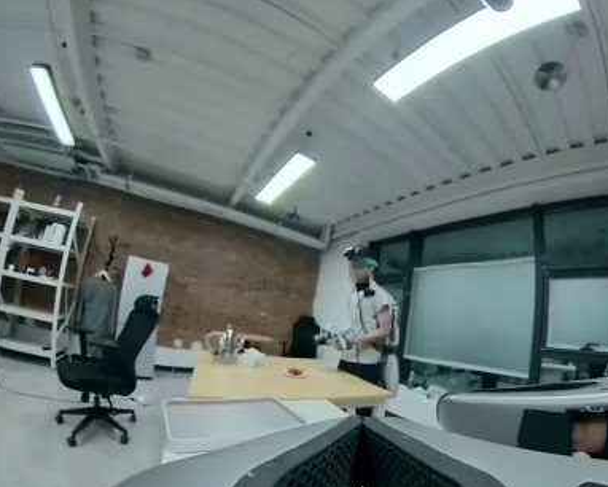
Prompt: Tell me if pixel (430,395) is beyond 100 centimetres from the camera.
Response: yes

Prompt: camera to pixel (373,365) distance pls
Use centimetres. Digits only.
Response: 151.7

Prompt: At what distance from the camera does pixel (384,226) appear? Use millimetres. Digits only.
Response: 3442

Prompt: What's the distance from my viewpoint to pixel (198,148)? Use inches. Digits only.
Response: 118.4

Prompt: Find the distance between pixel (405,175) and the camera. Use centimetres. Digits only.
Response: 270.0

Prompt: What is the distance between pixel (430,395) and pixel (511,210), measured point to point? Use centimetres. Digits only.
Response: 233.2

